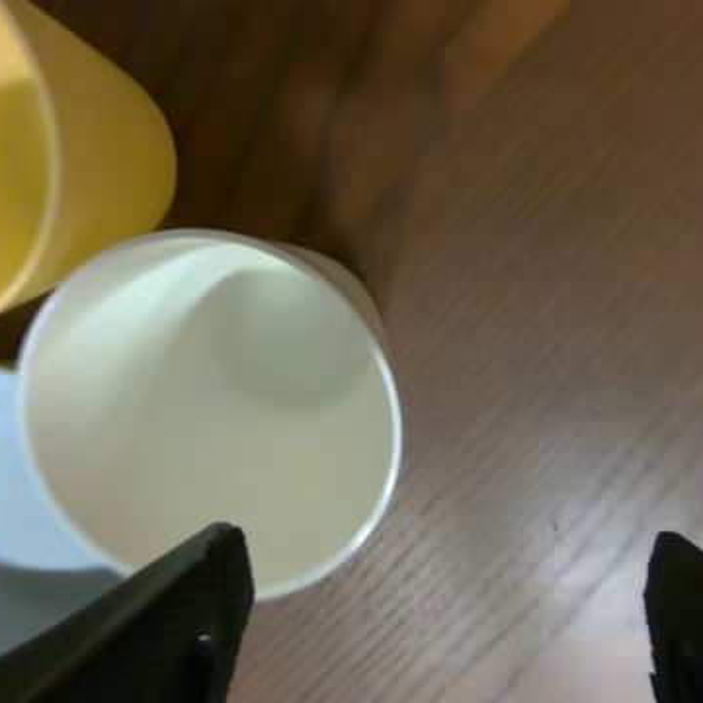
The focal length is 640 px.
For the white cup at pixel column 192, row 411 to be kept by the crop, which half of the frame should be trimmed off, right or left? right
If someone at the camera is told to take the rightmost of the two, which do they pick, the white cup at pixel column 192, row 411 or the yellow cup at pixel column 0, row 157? the white cup
